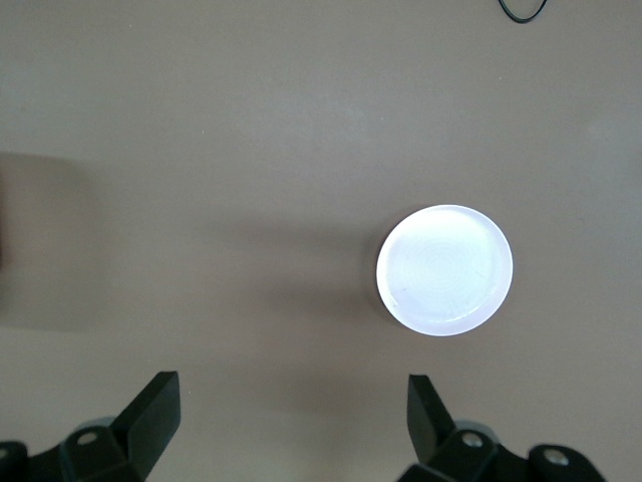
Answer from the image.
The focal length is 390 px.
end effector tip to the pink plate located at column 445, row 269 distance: 42.2 centimetres
